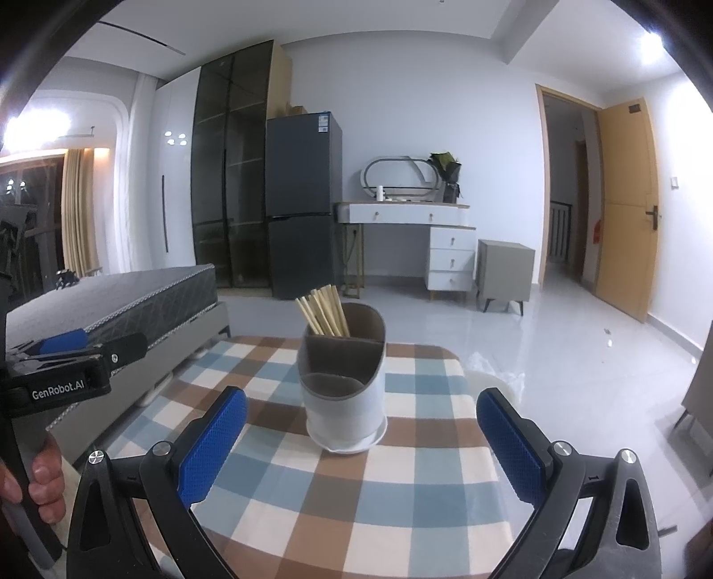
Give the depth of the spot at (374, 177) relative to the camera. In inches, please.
82.5
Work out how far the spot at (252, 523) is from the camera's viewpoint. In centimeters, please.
21.7
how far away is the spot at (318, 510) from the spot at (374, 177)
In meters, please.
2.279
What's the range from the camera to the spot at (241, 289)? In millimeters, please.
2137
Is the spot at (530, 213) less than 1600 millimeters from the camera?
No
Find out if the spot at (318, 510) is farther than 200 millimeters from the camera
Yes
